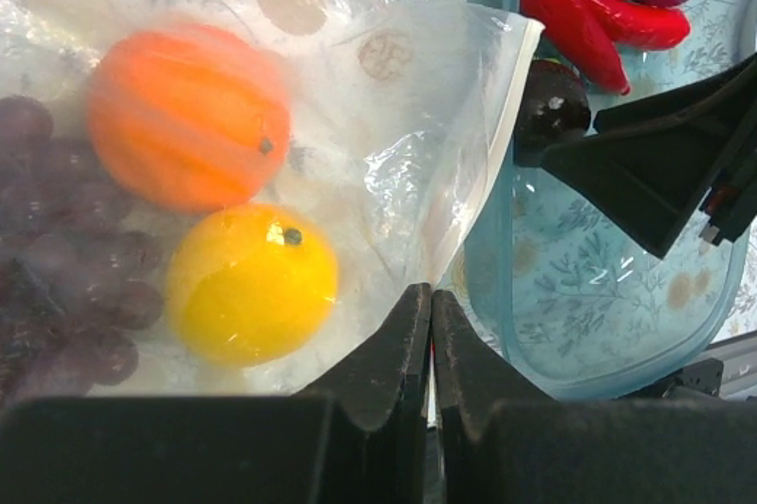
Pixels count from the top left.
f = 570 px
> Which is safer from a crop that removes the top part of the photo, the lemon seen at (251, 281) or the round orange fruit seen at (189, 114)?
The lemon.
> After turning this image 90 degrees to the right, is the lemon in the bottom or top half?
Top.
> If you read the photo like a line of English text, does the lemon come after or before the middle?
Before.
